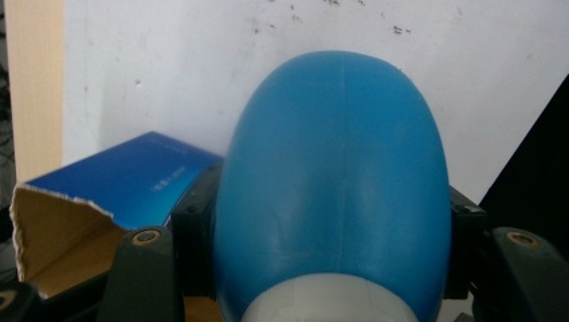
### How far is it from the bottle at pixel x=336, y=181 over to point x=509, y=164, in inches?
13.0

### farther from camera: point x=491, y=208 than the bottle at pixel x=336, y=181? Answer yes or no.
yes

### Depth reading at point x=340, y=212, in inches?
2.5

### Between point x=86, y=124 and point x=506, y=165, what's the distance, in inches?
19.2

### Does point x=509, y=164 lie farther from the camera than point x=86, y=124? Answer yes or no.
no

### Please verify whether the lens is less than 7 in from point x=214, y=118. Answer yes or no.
no

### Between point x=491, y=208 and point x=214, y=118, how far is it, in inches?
13.0

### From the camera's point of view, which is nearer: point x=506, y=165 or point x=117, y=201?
point x=117, y=201

